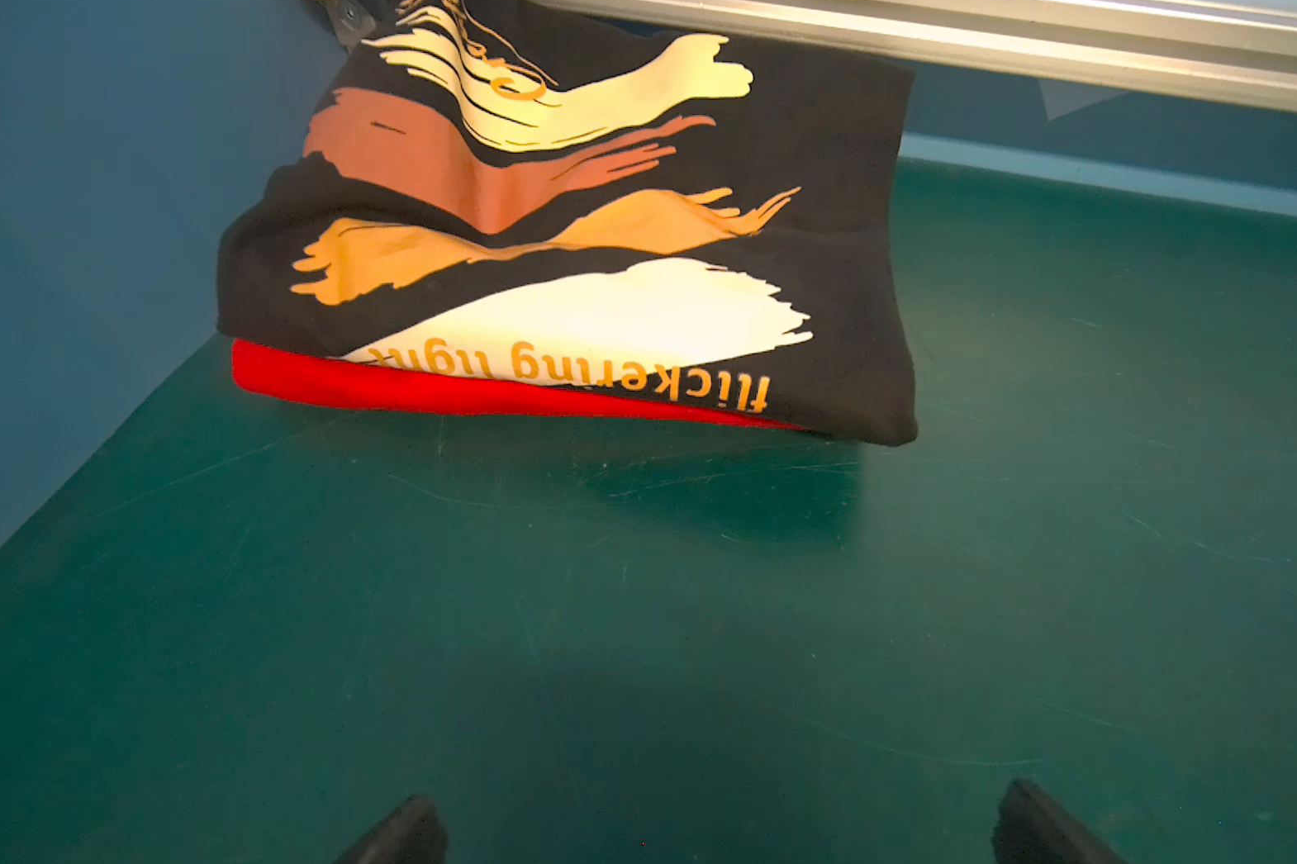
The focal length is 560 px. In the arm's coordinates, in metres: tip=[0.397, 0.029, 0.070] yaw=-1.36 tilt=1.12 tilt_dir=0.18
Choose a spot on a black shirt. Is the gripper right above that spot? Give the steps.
Black shirt: at (842, 205)
Spot straight below the gripper: (699, 823)
Error right in the picture ~ 0.054 m
Error up in the picture ~ 0.195 m
Picture right, in the arm's axes = (cos(yaw), sin(yaw)) = (cos(-1.36), sin(-1.36)) = (0.209, -0.978)
Picture up, in the arm's axes = (-sin(yaw), cos(yaw)) = (0.978, 0.209)
Move = error right * picture right + error up * picture up = 0.054 * (0.209, -0.978) + 0.195 * (0.978, 0.209) = (0.202, -0.012) m
Target = tip + move = (0.397, 0.029) + (0.202, -0.012) = (0.599, 0.017) m
Distance to move = sqrt(0.202**2 + (-0.012)**2) = 0.202 m
Lined up (within 0.02 m)? 0.202 >= 0.02, so no
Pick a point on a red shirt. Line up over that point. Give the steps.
Red shirt: at (412, 386)
Spot straight below the gripper: (699, 823)
Error right in the picture ~ -0.101 m
Error up in the picture ~ 0.119 m
Picture right, in the arm's axes = (cos(yaw), sin(yaw)) = (cos(-1.36), sin(-1.36)) = (0.209, -0.978)
Picture up, in the arm's axes = (-sin(yaw), cos(yaw)) = (0.978, 0.209)
Move = error right * picture right + error up * picture up = -0.101 * (0.209, -0.978) + 0.119 * (0.978, 0.209) = (0.095, 0.124) m
Target = tip + move = (0.397, 0.029) + (0.095, 0.124) = (0.492, 0.153) m
Distance to move = sqrt(0.095**2 + 0.124**2) = 0.156 m
Lined up to begin with (within 0.02 m)? 0.156 >= 0.02, so no
